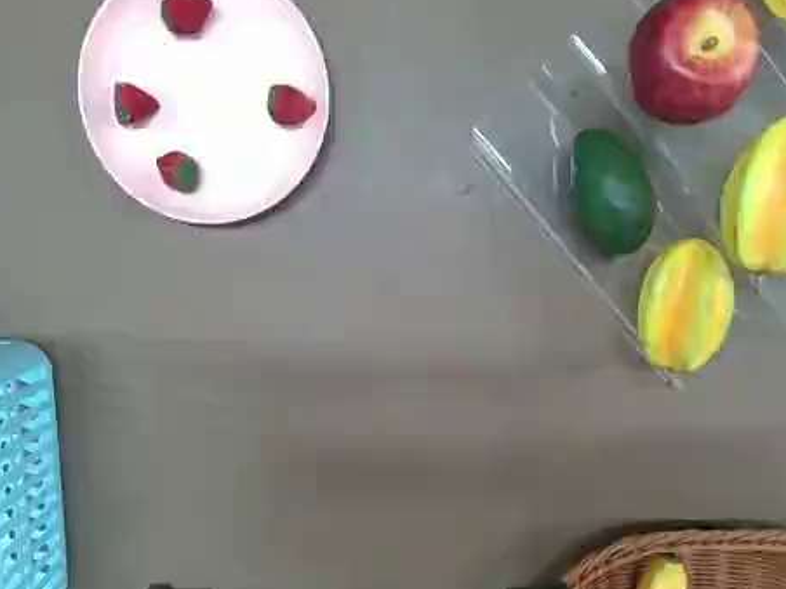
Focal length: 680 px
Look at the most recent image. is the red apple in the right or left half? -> Right
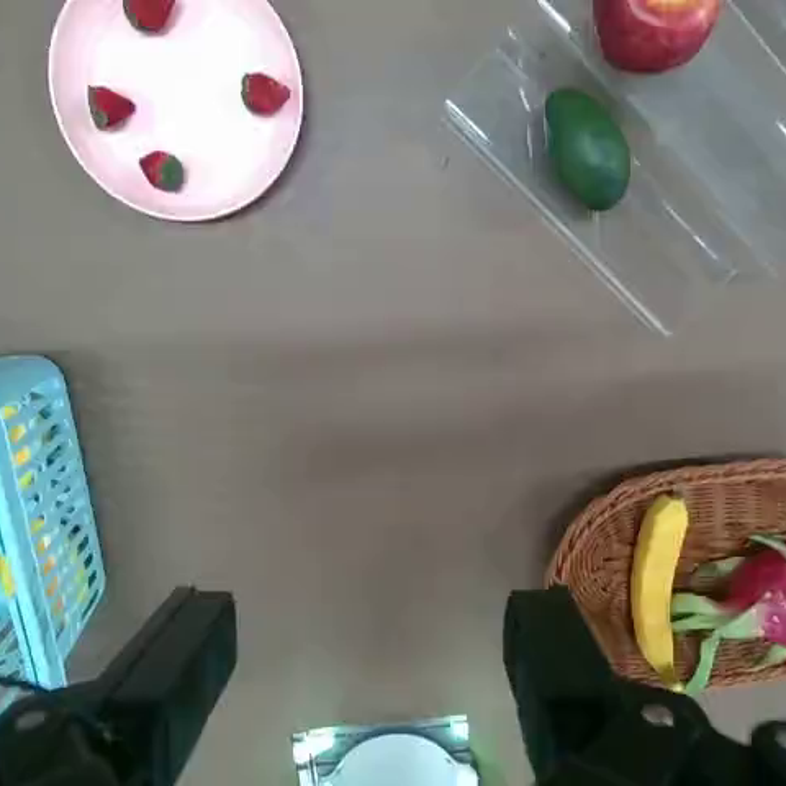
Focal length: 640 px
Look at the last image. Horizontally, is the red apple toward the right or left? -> Right
